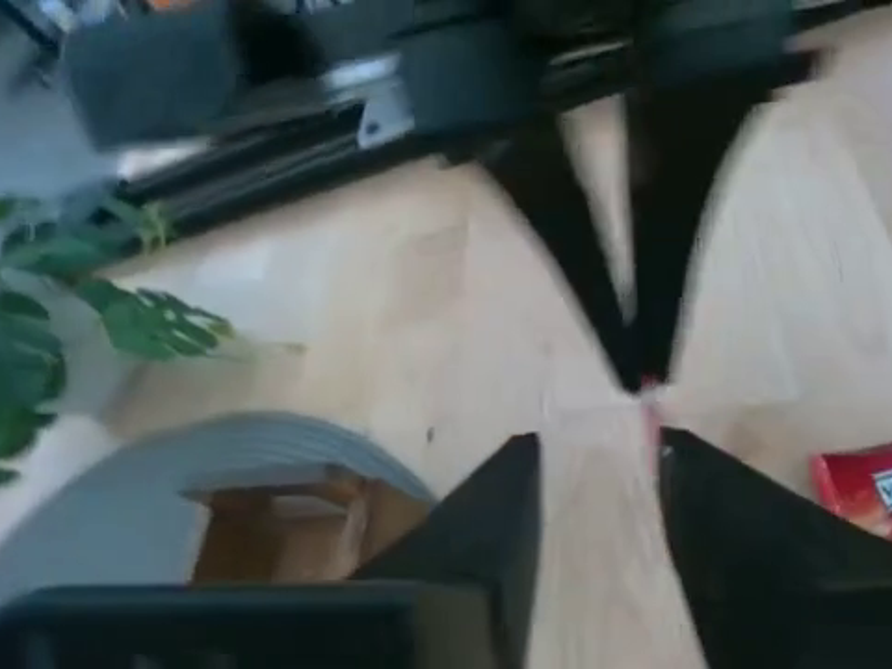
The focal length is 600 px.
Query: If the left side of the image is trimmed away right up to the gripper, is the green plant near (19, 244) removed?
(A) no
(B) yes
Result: B
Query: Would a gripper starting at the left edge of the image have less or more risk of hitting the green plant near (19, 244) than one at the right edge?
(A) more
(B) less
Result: A
